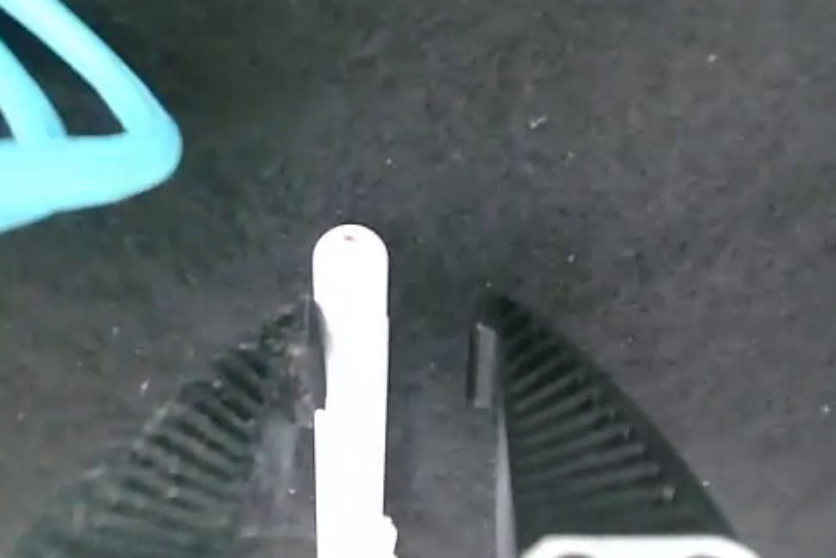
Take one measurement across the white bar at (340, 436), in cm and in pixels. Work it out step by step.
Actual size ≈ 1.2 cm
Edge pixels: (314, 437), (383, 435)
Apparent size = √((383 − 314)² + (437 − 435)²) = 69 px
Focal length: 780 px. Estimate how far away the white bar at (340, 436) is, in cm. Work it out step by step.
Distance from the camera = focal length × actual size ÷ apparent size = 780 × 1.2 ÷ 69 = 13.6 cm
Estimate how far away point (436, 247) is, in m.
0.122
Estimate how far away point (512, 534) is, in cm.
8.6
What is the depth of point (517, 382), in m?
0.108
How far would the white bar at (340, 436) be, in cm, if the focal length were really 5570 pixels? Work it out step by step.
Distance from the camera = focal length × actual size ÷ apparent size = 5570 × 1.2 ÷ 69 = 96.9 cm
